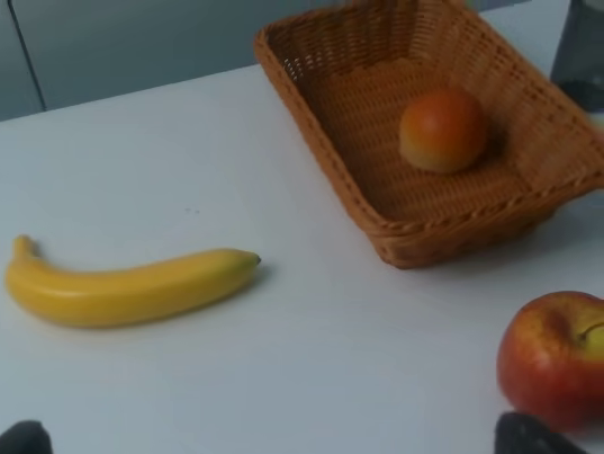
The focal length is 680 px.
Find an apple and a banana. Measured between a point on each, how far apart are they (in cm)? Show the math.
Apple: at (555, 357), depth ≈ 38.0 cm
Banana: at (126, 288), depth ≈ 46.7 cm
Difference across the image ≈ 25.6 cm
Depth difference = 46.7 - 38.0 = 8.7 cm
Straight-line distance = sqrt(difference across the image^2 + depth difference^2) = sqrt(25.6^2 + 8.7^2) = 27.0 cm
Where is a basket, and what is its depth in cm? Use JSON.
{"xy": [445, 242], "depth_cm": 46.4}
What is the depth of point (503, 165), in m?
0.553
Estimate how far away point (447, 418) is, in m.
0.431
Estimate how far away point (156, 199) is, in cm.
56.6
